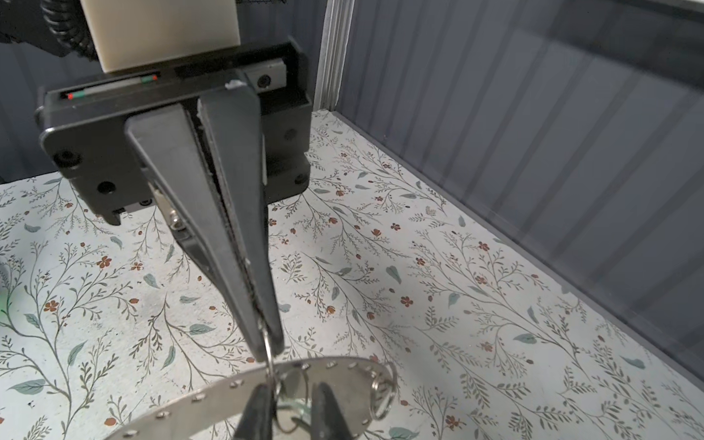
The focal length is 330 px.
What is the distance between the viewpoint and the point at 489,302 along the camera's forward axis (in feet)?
1.70

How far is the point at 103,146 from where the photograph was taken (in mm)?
102

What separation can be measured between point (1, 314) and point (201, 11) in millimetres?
460

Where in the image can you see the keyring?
[171,424]

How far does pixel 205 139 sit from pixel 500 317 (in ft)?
1.61

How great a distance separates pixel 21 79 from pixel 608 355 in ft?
3.09

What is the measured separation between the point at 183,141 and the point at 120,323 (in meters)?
0.37

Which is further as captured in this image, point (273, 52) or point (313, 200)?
point (313, 200)

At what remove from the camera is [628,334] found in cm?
54.2

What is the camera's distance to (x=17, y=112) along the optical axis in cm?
46.5

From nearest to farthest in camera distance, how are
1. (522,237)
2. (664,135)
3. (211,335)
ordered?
1. (211,335)
2. (664,135)
3. (522,237)

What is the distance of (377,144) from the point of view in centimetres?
78.2

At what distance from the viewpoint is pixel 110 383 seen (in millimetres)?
315

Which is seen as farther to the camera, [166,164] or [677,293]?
[677,293]

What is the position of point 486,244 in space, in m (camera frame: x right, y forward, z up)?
(0.218, 0.608, -0.037)

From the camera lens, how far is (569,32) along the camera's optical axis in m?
0.51

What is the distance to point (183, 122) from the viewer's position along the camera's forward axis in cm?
10.0

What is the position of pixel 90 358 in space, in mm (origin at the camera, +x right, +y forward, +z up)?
(-293, 326, -146)
